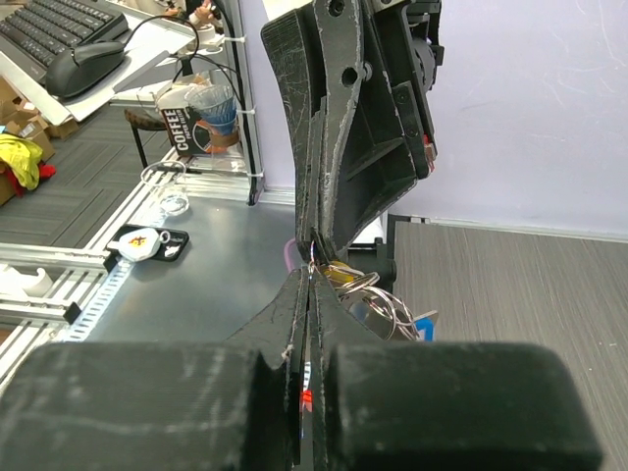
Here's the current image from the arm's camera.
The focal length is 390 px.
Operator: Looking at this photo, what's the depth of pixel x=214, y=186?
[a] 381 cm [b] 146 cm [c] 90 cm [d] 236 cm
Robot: c
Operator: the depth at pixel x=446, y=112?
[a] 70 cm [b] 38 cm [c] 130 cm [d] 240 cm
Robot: a
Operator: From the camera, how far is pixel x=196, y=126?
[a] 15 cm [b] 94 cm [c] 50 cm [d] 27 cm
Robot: b
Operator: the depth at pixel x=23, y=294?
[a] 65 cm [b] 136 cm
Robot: a
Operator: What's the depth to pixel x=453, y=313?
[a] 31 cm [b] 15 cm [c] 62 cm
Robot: c
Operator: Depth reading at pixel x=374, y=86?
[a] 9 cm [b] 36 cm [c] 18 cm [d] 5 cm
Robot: c
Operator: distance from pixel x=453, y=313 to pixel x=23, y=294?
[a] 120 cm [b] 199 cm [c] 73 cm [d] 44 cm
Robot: c
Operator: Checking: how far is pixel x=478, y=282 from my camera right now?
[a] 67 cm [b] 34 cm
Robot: a
